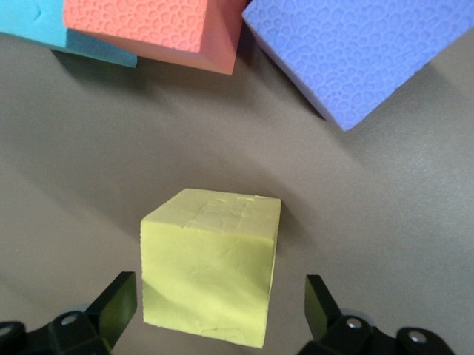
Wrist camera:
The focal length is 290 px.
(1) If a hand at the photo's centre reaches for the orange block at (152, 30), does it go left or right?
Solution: left
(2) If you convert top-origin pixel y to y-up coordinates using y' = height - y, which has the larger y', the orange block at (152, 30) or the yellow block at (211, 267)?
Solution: the orange block
